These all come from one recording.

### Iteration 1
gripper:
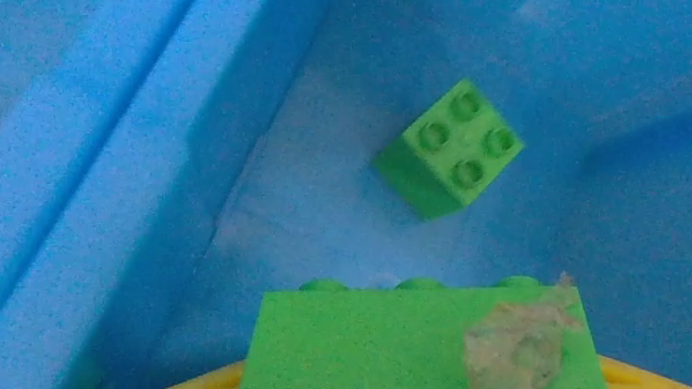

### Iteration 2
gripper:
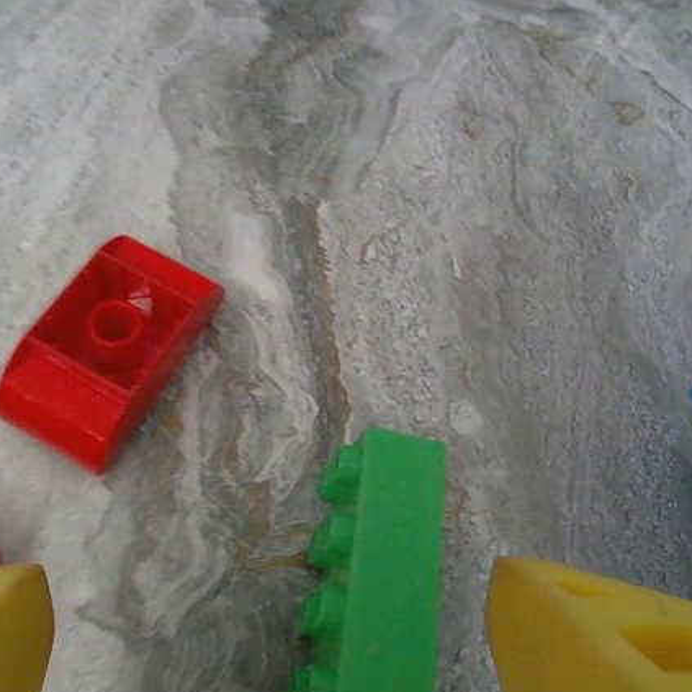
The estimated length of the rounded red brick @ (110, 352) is 0.06 meters.
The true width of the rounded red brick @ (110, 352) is 0.03 meters.
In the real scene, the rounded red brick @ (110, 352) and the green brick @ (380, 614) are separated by 0.09 meters, point to point.
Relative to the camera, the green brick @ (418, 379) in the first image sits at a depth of 0.07 meters.
